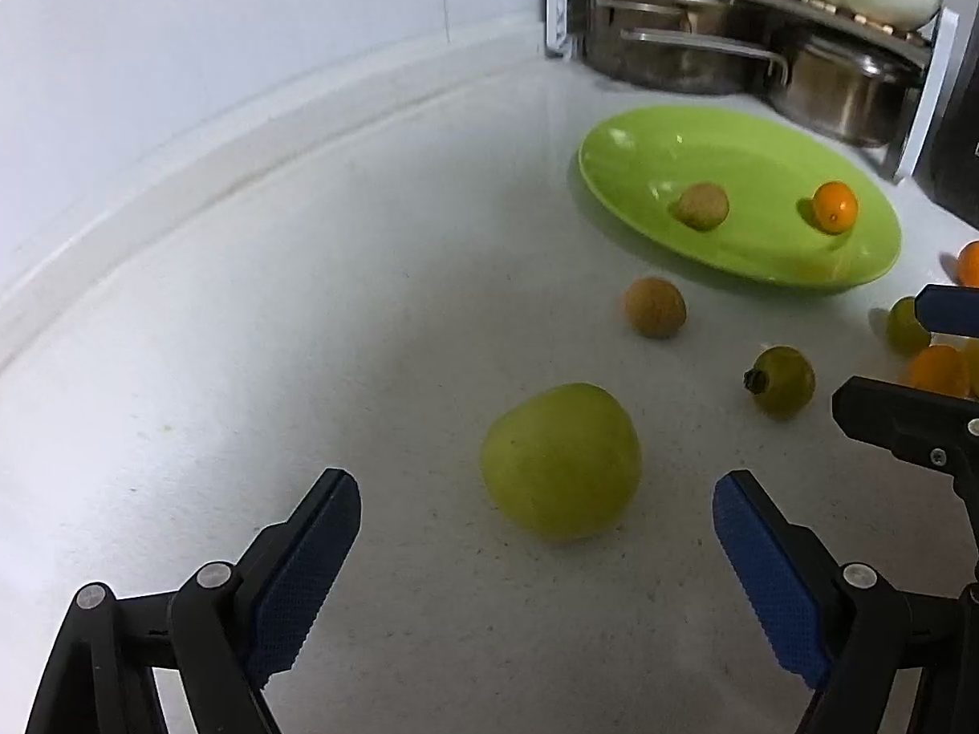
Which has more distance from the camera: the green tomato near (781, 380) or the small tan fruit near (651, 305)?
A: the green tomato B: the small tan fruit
B
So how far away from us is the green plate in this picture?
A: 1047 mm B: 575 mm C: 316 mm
C
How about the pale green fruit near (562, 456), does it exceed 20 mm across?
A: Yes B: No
A
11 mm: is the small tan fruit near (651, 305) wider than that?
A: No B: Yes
B
